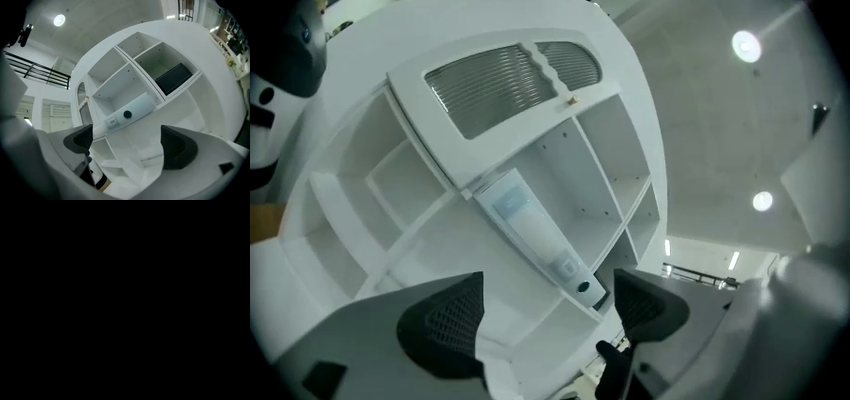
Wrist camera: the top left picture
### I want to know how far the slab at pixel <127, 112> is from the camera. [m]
approximately 0.185 meters

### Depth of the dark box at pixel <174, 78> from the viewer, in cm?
approximately 23.6 centimeters

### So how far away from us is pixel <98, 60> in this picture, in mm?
approximately 517 millimeters

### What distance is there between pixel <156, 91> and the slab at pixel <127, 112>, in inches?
approximately 6.9 inches

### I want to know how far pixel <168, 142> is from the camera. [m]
approximately 0.069 meters

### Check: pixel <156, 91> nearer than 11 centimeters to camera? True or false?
false

